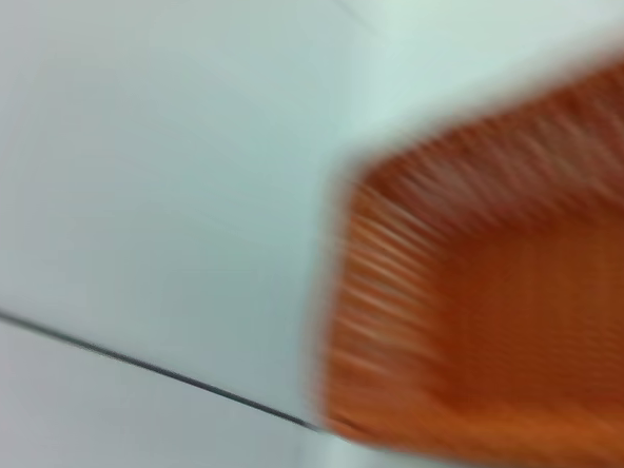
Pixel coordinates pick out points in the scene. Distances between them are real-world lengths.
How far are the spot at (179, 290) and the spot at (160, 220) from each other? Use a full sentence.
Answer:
Taking depth into account, the spot at (179, 290) and the spot at (160, 220) are 55 mm apart.
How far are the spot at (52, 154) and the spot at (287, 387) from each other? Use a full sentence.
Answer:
Taking depth into account, the spot at (52, 154) and the spot at (287, 387) are 260 mm apart.
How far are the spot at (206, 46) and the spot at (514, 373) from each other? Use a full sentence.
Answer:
Taking depth into account, the spot at (206, 46) and the spot at (514, 373) are 365 mm apart.
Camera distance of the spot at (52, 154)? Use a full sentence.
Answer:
Along the camera's viewing axis, the spot at (52, 154) is 438 mm out.
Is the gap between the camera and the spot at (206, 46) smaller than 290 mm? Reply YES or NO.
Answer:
NO.
